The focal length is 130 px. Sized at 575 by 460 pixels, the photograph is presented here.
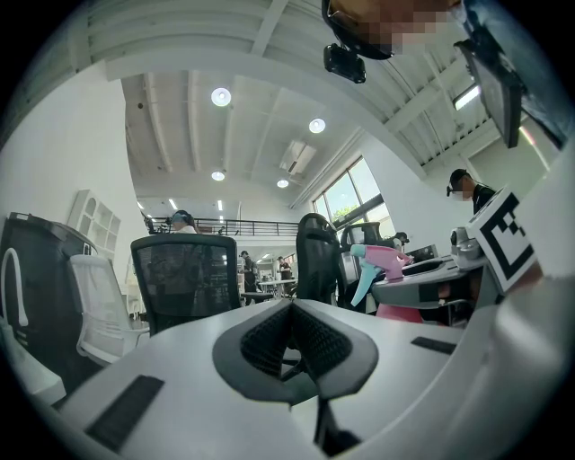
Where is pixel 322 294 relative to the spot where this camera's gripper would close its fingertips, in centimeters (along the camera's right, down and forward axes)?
(18.0, 30.0, 61.1)

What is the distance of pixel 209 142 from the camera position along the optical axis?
13.177 feet

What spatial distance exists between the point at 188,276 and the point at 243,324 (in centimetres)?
53.3

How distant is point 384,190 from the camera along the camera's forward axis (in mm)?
3030

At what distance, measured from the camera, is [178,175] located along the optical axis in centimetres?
453.6

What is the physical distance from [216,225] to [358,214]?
16.661 feet

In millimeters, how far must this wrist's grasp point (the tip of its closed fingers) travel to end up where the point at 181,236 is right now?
500

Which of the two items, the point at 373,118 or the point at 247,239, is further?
the point at 247,239

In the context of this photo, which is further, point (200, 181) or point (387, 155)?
point (200, 181)

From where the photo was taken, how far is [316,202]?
5.687m

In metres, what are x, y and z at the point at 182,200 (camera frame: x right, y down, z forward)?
(-4.246, -1.250, 4.591)

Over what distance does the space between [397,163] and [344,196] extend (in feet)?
6.635

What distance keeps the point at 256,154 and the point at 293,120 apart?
179.0 cm

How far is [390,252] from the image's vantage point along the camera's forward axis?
0.146 m

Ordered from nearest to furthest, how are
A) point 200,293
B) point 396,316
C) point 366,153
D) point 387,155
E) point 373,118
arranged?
1. point 396,316
2. point 200,293
3. point 373,118
4. point 387,155
5. point 366,153

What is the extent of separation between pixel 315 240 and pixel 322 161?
471.4 cm

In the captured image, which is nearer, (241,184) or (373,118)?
(373,118)

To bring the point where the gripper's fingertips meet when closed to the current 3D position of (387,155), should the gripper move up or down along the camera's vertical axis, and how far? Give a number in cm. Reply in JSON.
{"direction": "up", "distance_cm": 200.1}

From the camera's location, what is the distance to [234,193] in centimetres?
525.7

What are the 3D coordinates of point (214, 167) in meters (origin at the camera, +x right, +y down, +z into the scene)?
(-3.106, -2.690, 4.963)

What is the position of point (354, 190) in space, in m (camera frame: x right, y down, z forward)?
(2.110, -1.351, 4.037)

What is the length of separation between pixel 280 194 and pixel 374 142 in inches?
160.72

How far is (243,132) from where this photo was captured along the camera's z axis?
3.815m

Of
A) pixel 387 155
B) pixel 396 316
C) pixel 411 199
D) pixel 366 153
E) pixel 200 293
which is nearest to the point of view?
pixel 396 316

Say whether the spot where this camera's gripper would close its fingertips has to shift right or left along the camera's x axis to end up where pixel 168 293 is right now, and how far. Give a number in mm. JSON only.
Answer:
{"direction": "left", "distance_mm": 503}

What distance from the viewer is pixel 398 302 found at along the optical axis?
0.357 feet

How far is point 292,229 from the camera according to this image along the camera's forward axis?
546.3 centimetres
